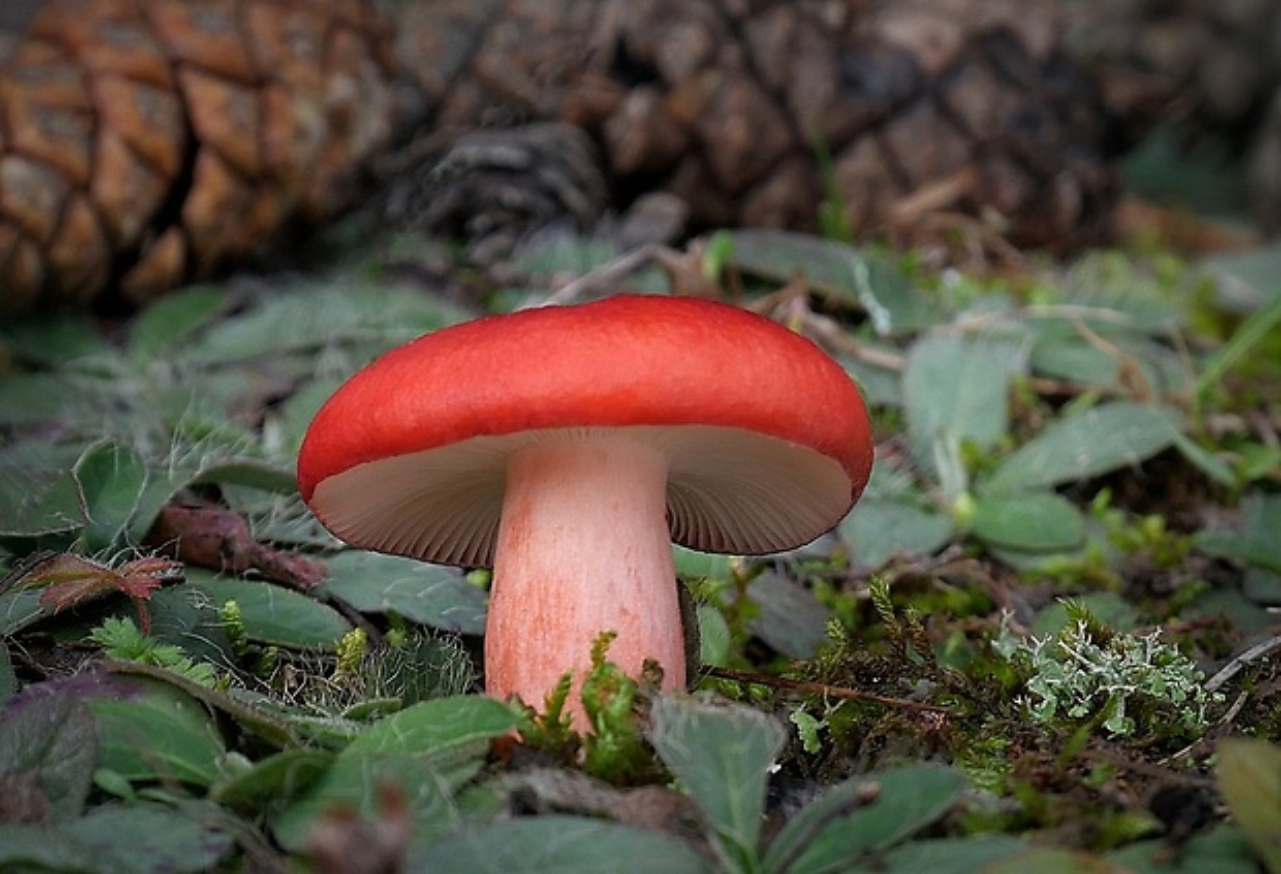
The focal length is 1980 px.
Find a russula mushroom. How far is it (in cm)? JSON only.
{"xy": [587, 465], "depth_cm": 21.3}
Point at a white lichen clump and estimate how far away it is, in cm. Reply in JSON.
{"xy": [1114, 682], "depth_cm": 21.5}
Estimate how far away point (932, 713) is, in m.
0.21
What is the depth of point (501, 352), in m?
0.19
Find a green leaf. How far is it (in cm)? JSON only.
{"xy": [405, 765], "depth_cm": 18.5}
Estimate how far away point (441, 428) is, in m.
0.19
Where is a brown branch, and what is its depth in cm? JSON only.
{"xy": [821, 689], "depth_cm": 21.3}
